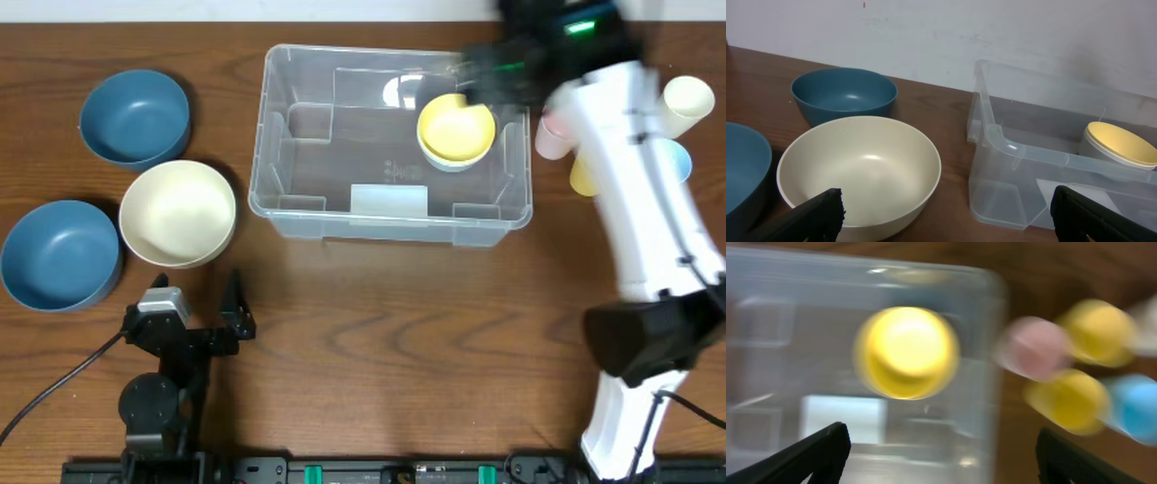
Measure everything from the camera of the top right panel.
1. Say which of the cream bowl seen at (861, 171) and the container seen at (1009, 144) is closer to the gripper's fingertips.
the container
